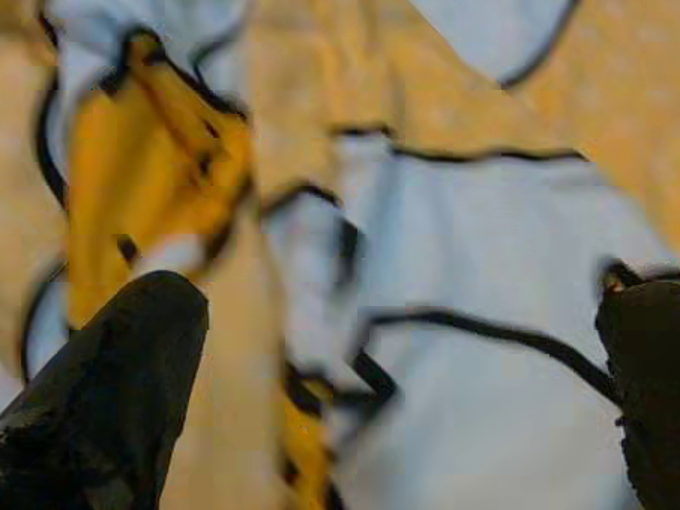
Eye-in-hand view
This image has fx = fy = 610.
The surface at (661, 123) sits 10.1 inches from the camera.
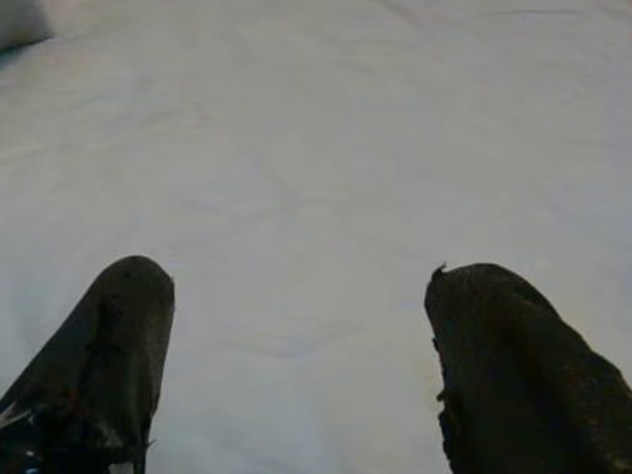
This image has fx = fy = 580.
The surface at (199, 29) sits 24.6 inches from the camera.
